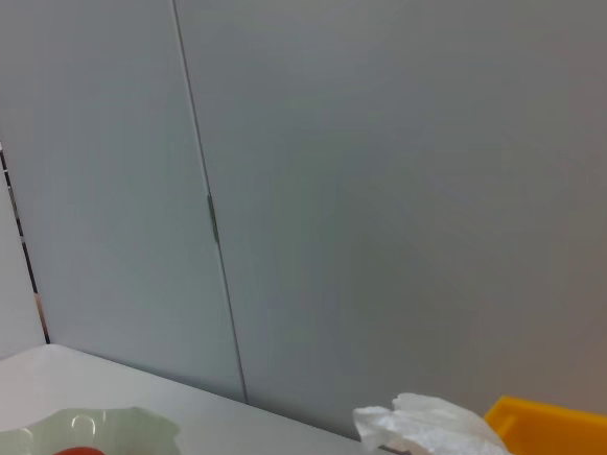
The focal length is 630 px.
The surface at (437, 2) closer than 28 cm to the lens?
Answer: nope
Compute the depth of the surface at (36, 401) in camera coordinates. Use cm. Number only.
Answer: 72.3
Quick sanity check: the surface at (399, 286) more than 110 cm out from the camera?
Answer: nope
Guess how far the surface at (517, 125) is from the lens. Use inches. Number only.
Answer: 15.7
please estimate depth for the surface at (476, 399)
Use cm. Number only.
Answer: 47.4
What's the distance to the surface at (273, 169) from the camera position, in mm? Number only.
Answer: 544
